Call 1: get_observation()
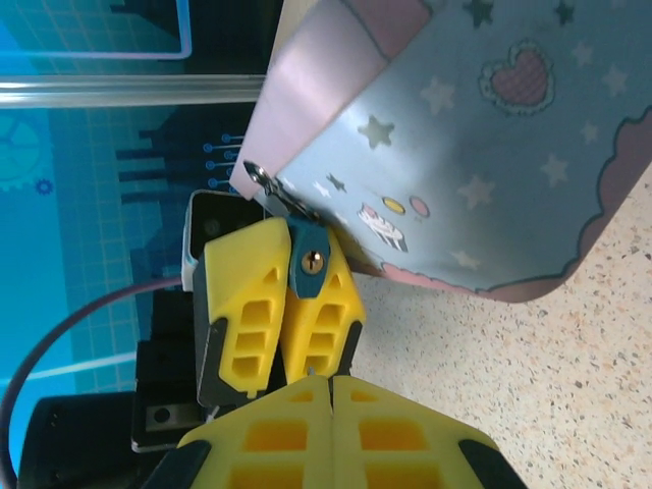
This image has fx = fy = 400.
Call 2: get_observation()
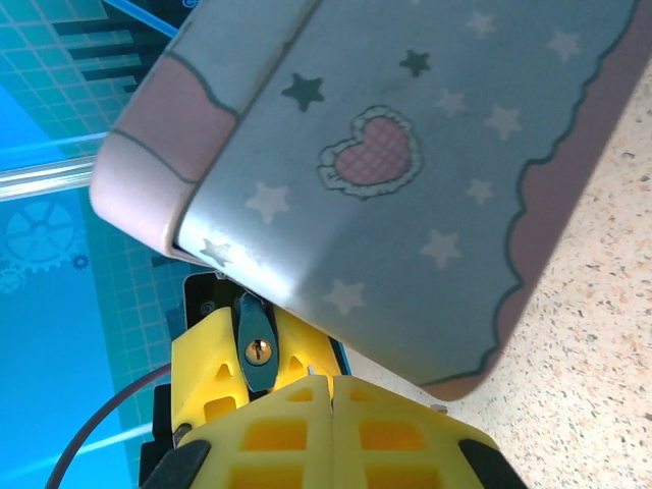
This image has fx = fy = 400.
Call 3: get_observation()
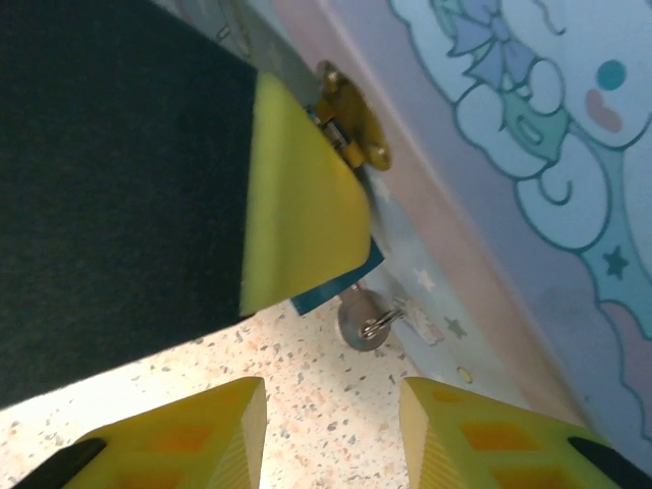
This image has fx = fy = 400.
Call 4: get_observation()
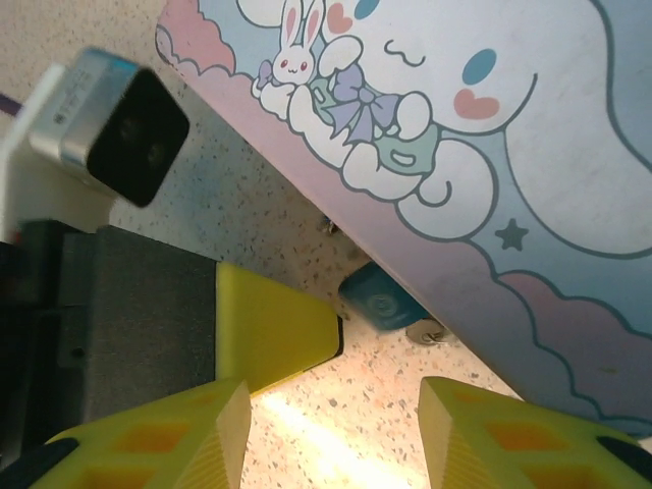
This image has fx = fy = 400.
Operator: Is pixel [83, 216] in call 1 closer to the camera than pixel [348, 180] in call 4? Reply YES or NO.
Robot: NO.
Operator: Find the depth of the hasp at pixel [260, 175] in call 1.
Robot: 14.7 cm.
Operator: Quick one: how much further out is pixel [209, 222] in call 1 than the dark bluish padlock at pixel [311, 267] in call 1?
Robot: 8.4 cm.
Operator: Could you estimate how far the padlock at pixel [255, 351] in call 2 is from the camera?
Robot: 12.3 cm.
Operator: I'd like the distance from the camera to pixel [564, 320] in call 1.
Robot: 19.4 cm.
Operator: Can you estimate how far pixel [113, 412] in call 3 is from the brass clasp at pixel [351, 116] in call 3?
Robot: 14.2 cm.
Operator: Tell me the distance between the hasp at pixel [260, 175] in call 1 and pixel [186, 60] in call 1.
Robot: 71.7 cm.
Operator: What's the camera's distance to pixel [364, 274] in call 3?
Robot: 8.7 cm.
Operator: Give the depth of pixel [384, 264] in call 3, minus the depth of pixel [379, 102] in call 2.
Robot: 4.9 cm.
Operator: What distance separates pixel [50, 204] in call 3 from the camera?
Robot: 4.3 cm.
